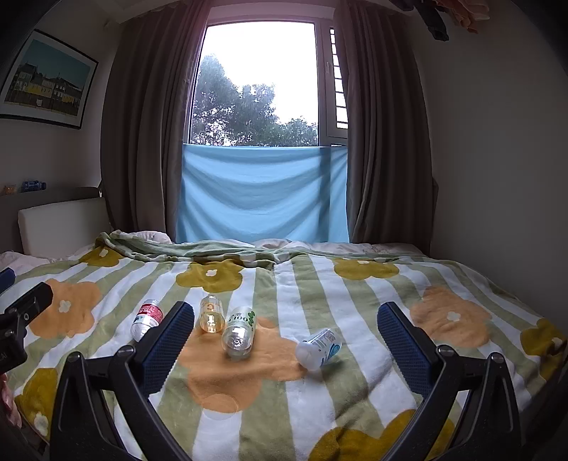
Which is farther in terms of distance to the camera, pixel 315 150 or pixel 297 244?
pixel 315 150

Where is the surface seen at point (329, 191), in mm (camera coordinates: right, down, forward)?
(290, -323, 1340)

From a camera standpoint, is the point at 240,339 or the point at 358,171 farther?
the point at 358,171

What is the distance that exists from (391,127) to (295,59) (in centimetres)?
82.5

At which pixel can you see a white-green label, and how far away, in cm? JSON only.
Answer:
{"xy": [241, 317], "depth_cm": 44.4}

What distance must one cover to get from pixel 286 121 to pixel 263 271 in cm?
100.5

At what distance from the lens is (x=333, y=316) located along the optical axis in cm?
53.7

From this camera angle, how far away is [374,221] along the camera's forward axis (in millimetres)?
1208

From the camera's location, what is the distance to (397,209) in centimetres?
120.4

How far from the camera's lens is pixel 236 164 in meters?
1.25

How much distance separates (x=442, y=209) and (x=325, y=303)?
1014 millimetres

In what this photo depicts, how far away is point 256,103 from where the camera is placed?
119.9 centimetres

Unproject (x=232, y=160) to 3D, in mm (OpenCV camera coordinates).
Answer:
(-312, -501, 1247)

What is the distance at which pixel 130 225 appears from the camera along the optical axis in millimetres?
1105

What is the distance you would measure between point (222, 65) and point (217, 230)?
1172mm

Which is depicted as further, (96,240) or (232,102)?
(232,102)

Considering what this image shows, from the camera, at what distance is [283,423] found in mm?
232

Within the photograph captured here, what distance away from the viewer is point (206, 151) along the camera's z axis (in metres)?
1.21
